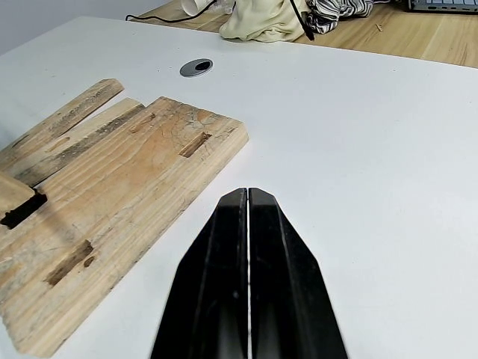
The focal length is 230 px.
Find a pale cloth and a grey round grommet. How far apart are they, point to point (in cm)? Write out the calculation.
Pale cloth: at (261, 20), depth ≈ 38.5 cm
Grey round grommet: at (199, 66), depth ≈ 39.4 cm
Gap across the image ≈ 12.9 cm
Depth gap = 39.4 − 38.5 = 0.9 cm
Distance = √(gap across the image² + depth gap²) = √(12.9² + 0.9²) = 12.9 cm
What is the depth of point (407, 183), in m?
0.193
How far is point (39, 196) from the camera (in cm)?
22.9
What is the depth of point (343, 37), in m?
0.393
